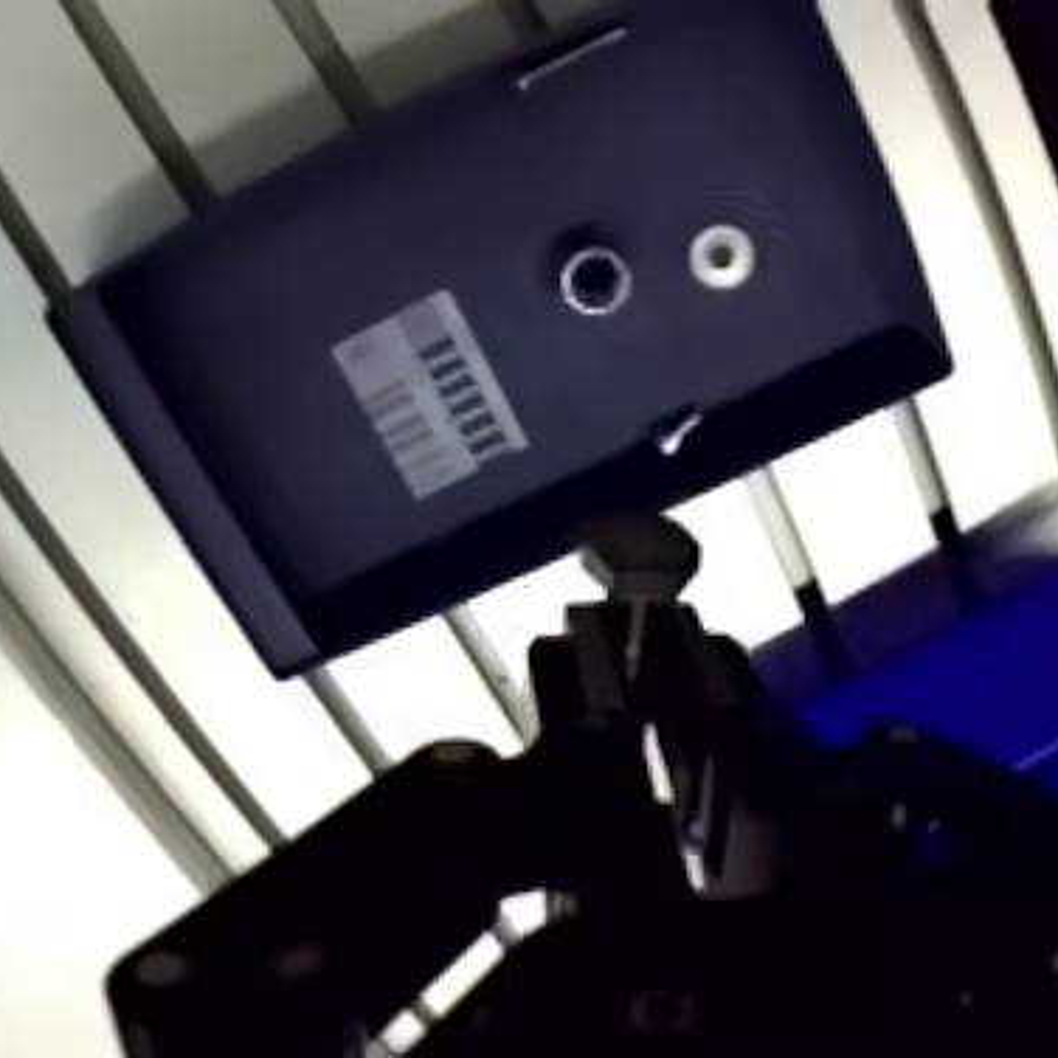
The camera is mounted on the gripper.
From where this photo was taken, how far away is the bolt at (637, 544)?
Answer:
I'd say 6.7 in.
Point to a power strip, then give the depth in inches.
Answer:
I don't see a power strip.
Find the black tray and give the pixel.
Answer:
(240, 339)
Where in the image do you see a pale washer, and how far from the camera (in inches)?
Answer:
(721, 257), 10.9 in
